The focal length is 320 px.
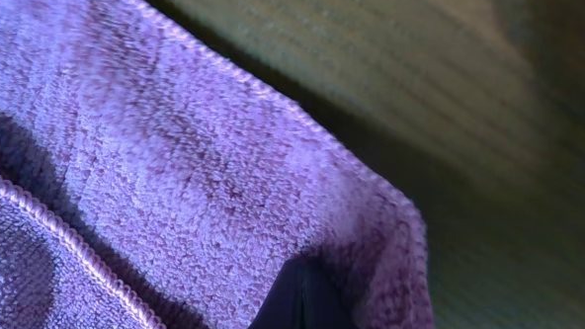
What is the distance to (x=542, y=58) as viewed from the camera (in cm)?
7.7

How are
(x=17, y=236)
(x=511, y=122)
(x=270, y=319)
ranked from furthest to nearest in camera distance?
1. (x=17, y=236)
2. (x=511, y=122)
3. (x=270, y=319)

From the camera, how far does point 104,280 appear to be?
4.08 inches

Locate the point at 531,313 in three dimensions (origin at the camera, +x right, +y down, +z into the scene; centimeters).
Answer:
(6.8, 4.2, 8.9)

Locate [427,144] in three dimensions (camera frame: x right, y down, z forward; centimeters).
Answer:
(3.6, -0.5, 8.5)

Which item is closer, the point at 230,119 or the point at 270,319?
the point at 270,319

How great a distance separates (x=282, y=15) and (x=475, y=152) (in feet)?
0.20

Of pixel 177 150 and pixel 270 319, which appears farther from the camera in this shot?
pixel 177 150

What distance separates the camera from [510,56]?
78 millimetres

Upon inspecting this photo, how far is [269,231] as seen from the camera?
0.309 feet

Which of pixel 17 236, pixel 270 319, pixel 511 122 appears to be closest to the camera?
pixel 270 319

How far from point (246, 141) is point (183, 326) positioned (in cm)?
6.6

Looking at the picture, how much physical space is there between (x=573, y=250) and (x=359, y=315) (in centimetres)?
6.0

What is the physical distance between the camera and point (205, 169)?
0.09 metres

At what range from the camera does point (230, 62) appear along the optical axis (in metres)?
0.09

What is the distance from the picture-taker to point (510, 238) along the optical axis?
0.09 m

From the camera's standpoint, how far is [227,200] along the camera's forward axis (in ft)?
0.31

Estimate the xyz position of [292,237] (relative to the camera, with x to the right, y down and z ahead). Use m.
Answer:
(0.000, 0.021, 0.093)

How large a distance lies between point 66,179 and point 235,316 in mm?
69

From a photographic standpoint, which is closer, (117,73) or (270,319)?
(270,319)

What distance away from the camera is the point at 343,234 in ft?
0.29

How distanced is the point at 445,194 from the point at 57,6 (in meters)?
0.12

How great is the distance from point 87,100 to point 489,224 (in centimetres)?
12.0
